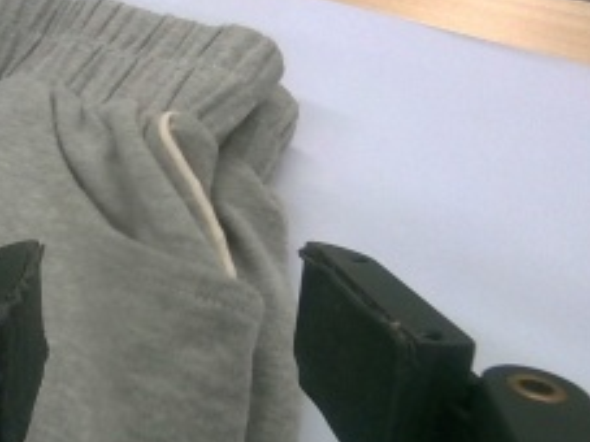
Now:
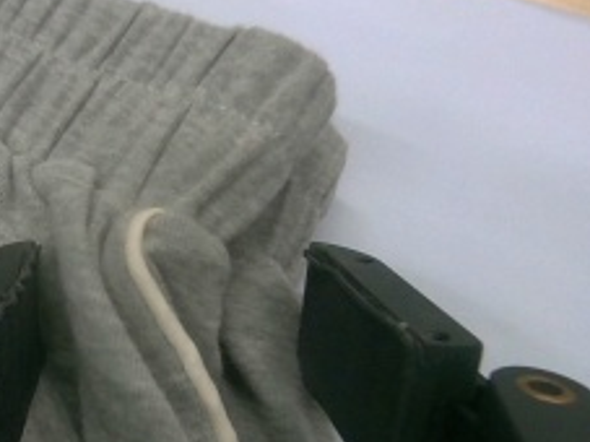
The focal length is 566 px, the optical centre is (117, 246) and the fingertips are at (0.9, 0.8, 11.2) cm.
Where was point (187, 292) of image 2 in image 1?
[193, 156]
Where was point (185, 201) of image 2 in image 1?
[192, 111]
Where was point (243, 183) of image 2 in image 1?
[225, 105]
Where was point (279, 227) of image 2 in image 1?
[251, 147]
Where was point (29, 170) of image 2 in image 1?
[95, 109]
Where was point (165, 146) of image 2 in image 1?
[180, 88]
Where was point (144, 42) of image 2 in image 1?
[166, 37]
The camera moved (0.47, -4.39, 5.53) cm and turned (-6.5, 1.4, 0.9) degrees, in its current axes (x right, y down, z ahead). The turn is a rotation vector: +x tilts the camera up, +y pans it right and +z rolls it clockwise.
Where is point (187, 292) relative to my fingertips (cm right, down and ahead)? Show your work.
Same point in image 1: (193, 156)
Lens distortion: small
Corrected for the turn = (193, 156) rotated by (6.5, -1.4, -0.9) degrees = (179, 88)
Parallax in y = 88 - 292 = -204 px
Pixels from centre = 88 - 246 = -158 px
Depth = (focal length × move down - pixels from centre × move ahead) / parallax = (566 × (-4.39) - (-158) × 5.53) / (-204) = (-2484.74 - (-873.74)) / (-204) = -1611 / (-204) = 7.9 cm
Right of the camera = (x - centre x) × depth / focal length = (187 - 117) × 7.9 / 566 = 1.0 cm
Down from the camera = (y - centre y) × depth / focal length = (292 - 246) × 7.9 / 566 = 0.6 cm
From the fingertips = (right, down, depth) - fingertips = (1.0, 0.6, 7.9) - (0.9, 0.8, 11.2) = (0.1, -0.2, -3.3) cm
Between the fingers? maybe
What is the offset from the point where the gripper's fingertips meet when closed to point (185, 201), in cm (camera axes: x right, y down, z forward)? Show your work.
Same point in image 1: (192, 111)
Lens distortion: small
Corrected for the turn = (192, 111) rotated by (6.5, -1.4, -0.9) degrees = (178, 40)
Parallax in y = 40 - 201 = -161 px
Pixels from centre = 40 - 246 = -206 px
Depth = (focal length × move down - pixels from centre × move ahead) / parallax = (566 × (-4.39) - (-206) × 5.53) / (-161) = (-2484.74 - (-1139.18)) / (-161) = -1345.56 / (-161) = 8.4 cm
Right of the camera = (x - centre x) × depth / focal length = (185 - 117) × 8.4 / 566 = 1.0 cm
Down from the camera = (y - centre y) × depth / focal length = (201 - 246) × 8.4 / 566 = -0.7 cm
From the fingertips = (right, down, depth) - fingertips = (1.0, -0.7, 8.4) - (0.9, 0.8, 11.2) = (0.1, -1.5, -2.8) cm
Between the fingers? no
